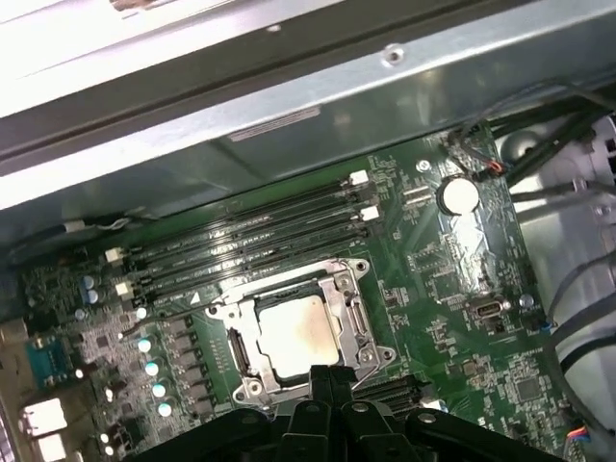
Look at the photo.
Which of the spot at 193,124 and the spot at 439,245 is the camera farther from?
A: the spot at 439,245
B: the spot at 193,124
A: the spot at 439,245

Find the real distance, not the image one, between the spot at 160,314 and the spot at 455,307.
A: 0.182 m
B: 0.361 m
A: 0.182 m

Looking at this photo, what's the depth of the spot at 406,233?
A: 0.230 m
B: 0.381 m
A: 0.230 m

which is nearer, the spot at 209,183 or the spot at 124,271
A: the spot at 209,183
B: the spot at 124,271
A: the spot at 209,183

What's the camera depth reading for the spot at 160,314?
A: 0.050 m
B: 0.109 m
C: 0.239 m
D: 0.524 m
C: 0.239 m

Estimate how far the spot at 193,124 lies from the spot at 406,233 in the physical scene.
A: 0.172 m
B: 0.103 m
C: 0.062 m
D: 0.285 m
A: 0.172 m

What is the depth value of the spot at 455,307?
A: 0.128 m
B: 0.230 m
B: 0.230 m

